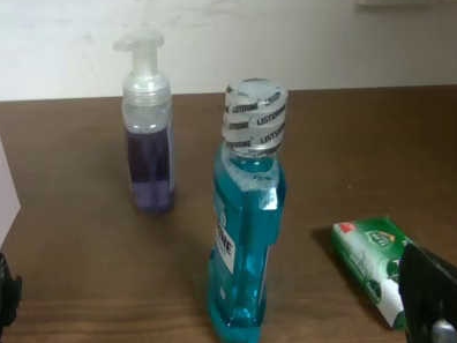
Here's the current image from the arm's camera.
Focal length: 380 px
Question: Suppose the green packet near <371, 240> leans over sideways onto the blue mouthwash bottle near <251, 178>. Which side of the green packet near <371, 240> should be propped, left or right, camera's view?
Answer: left

Question: Would it be accurate to say the blue mouthwash bottle near <251, 178> is farther from the camera than the green packet near <371, 240>?
Answer: no

Question: Suppose the image is mirrored so that its left and right trade places. Is the green packet near <371, 240> then on the right or left side?
Answer: left

